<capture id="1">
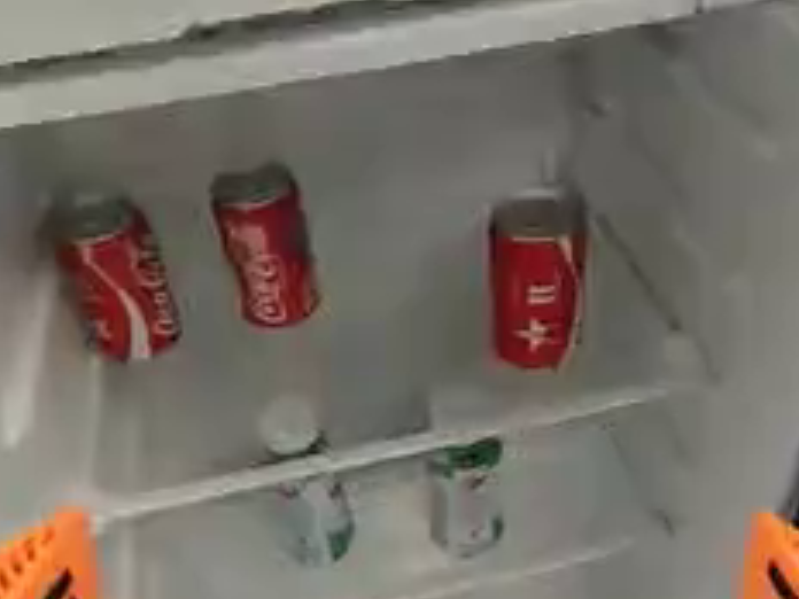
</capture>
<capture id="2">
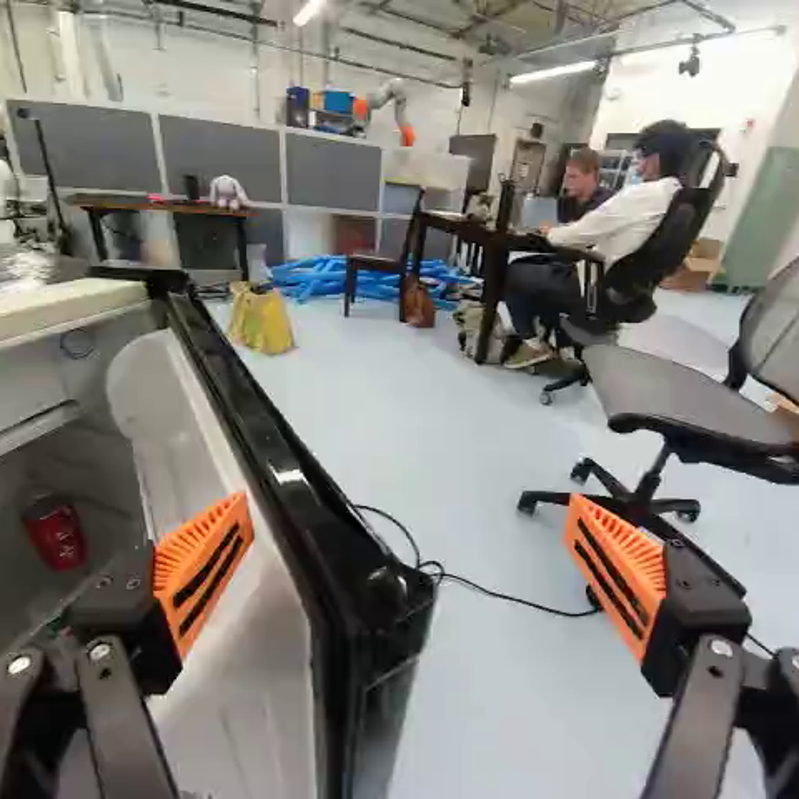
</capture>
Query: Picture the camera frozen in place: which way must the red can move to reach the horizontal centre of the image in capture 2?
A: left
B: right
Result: B
